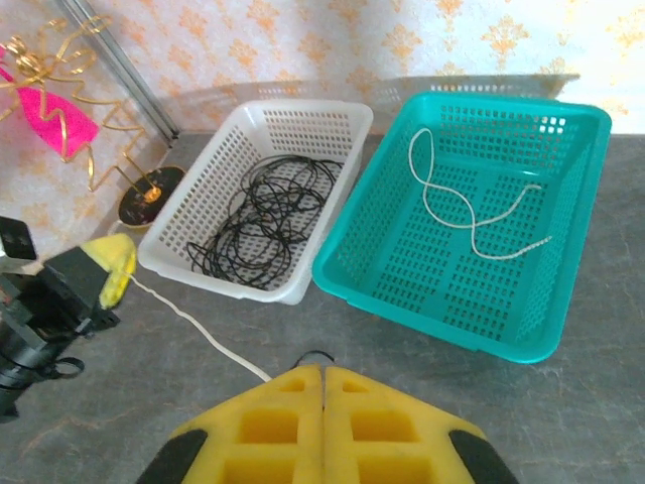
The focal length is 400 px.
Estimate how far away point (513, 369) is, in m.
0.444
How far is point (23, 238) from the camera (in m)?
0.365
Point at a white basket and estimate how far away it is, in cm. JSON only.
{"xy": [318, 130], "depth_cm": 67.1}
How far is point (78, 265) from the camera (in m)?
0.331
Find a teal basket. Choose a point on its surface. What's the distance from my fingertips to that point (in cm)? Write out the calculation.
Where the fingertips would meet: pixel (328, 387), depth ≈ 9.3 cm
Teal basket: pixel (397, 264), depth ≈ 55.2 cm
Forward = object depth - fingertip depth = 55.2 - 9.3 = 45.9 cm
Right of the fingertips ≈ 9.9 cm
Down from the fingertips ≈ 0.1 cm
Distance = √(forward² + right² + down²) = √(45.9² + 9.9² + 0.1²) = 47.0 cm
